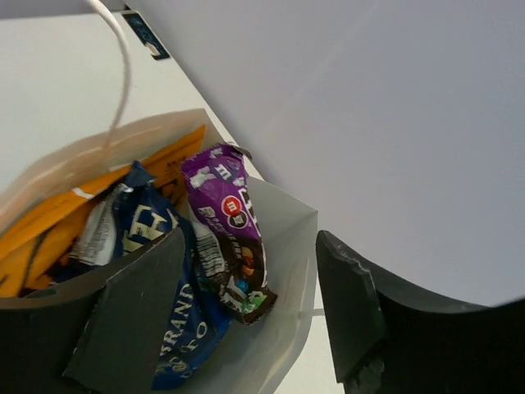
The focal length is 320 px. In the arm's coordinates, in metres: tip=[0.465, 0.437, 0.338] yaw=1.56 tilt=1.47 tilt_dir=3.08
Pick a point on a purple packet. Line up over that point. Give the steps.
Purple packet: pixel (230, 230)
Spot straight below the gripper: (202, 277)
Error right in the picture ~ 0.002 m
Error up in the picture ~ 0.017 m
Picture right, in the arm's axes = (cos(yaw), sin(yaw)) = (cos(1.56), sin(1.56)) = (0.011, 1.000)
Picture up, in the arm's axes = (-sin(yaw), cos(yaw)) = (-1.000, 0.011)
Move = error right * picture right + error up * picture up = 0.002 * (0.011, 1.000) + 0.017 * (-1.000, 0.011) = (-0.017, 0.002) m
Goal = tip + move = (0.465, 0.437) + (-0.017, 0.002) = (0.448, 0.439) m
Length of the move = sqrt((-0.017)**2 + 0.002**2) = 0.017 m
Lined up already (within 0.02 m)? 0.017 < 0.02, so yes
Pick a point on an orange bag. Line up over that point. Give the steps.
Orange bag: pixel (50, 223)
Spot straight below the gripper: (202, 277)
Error right in the picture ~ -0.084 m
Error up in the picture ~ 0.006 m
Picture right, in the arm's axes = (cos(yaw), sin(yaw)) = (cos(1.56), sin(1.56)) = (0.011, 1.000)
Picture up, in the arm's axes = (-sin(yaw), cos(yaw)) = (-1.000, 0.011)
Move = error right * picture right + error up * picture up = -0.084 * (0.011, 1.000) + 0.006 * (-1.000, 0.011) = (-0.007, -0.084) m
Goal = tip + move = (0.465, 0.437) + (-0.007, -0.084) = (0.458, 0.353) m
Length of the move = sqrt((-0.007)**2 + (-0.084)**2) = 0.084 m
Lined up already (within 0.02 m)? 0.084 >= 0.02, so no
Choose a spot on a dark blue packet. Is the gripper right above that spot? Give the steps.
Dark blue packet: pixel (175, 323)
Spot straight below the gripper: (202, 277)
Error right in the picture ~ -0.014 m
Error up in the picture ~ -0.029 m
Picture right, in the arm's axes = (cos(yaw), sin(yaw)) = (cos(1.56), sin(1.56)) = (0.011, 1.000)
Picture up, in the arm's axes = (-sin(yaw), cos(yaw)) = (-1.000, 0.011)
Move = error right * picture right + error up * picture up = -0.014 * (0.011, 1.000) + (-0.029) * (-1.000, 0.011) = (0.029, -0.014) m
Goal = tip + move = (0.465, 0.437) + (0.029, -0.014) = (0.494, 0.423) m
Length of the move = sqrt(0.029**2 + (-0.014)**2) = 0.032 m
Lined up (within 0.02 m)? 0.032 >= 0.02, so no
